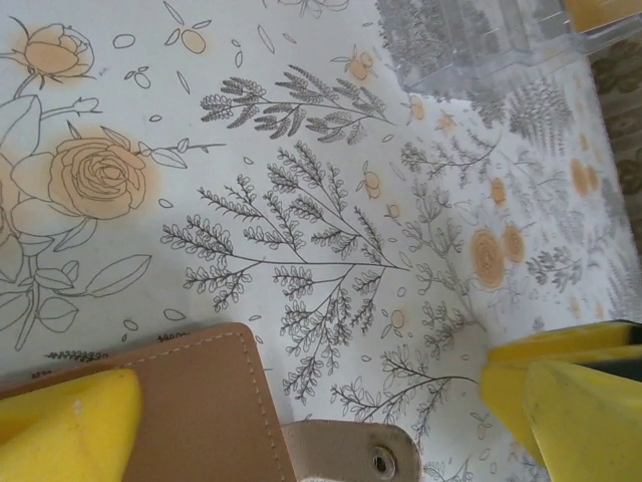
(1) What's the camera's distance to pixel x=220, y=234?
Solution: 141 mm
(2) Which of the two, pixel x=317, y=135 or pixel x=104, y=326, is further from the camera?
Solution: pixel x=317, y=135
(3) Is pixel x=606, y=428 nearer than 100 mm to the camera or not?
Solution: yes
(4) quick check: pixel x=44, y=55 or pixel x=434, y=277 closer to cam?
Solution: pixel x=44, y=55
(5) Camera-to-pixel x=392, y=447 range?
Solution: 107 mm
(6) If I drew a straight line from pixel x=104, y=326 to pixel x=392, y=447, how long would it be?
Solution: 89 mm
